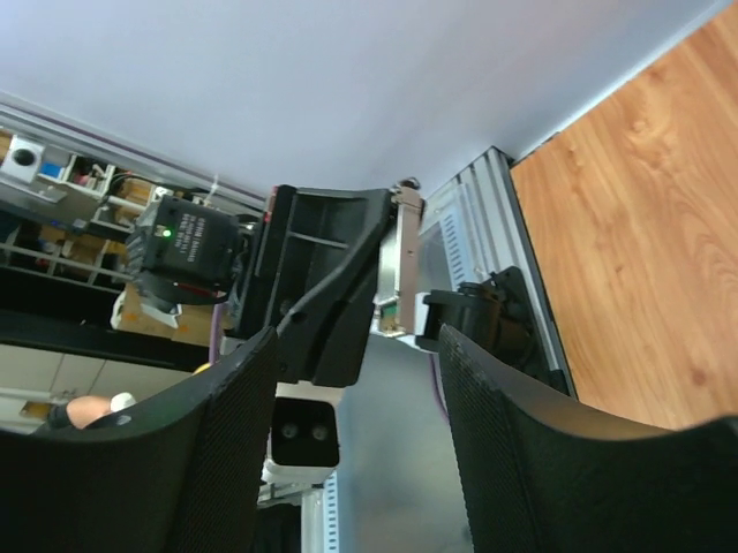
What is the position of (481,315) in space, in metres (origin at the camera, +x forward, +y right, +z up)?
(0.463, 0.122, -0.042)

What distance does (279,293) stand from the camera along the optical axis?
0.228 m

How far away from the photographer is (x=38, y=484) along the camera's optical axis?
0.043 metres

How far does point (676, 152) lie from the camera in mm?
462

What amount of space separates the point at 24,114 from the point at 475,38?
1.950ft

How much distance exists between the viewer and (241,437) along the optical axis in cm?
10.0

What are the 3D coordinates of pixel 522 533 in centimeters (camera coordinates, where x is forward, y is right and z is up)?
(7.6, 2.7, -4.4)

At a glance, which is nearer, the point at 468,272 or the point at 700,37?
the point at 700,37

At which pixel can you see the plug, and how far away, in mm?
(396, 259), 164 mm

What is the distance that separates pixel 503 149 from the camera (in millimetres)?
696

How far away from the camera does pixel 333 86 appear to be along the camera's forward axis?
0.585 metres

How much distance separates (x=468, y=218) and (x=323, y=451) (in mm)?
519

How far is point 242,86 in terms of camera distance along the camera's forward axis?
1.894ft

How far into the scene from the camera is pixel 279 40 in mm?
525

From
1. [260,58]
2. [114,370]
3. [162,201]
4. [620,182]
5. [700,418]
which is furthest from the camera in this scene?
[114,370]

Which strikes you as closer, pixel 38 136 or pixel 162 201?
pixel 162 201

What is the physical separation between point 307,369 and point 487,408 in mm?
155

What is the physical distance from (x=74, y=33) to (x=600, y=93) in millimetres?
651
